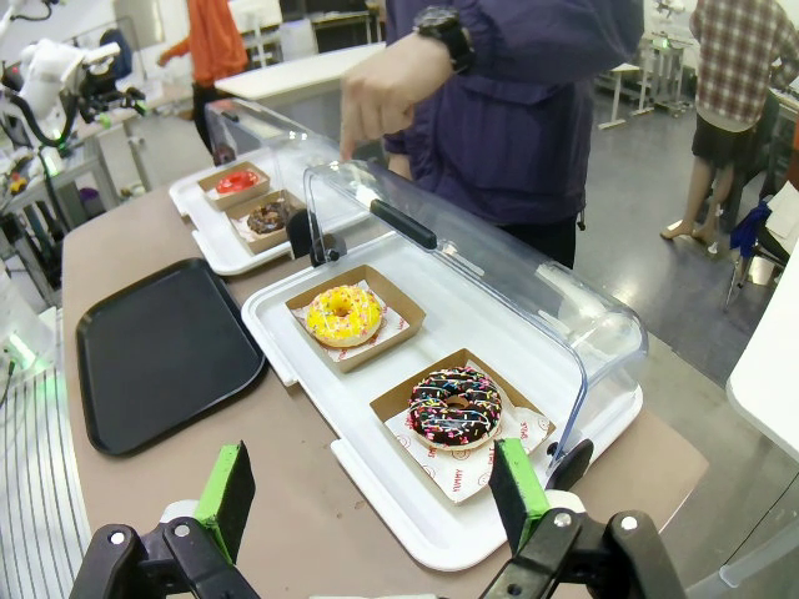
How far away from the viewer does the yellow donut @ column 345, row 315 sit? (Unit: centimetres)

Around 57.0 centimetres

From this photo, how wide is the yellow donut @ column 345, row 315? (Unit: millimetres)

Around 93 millimetres

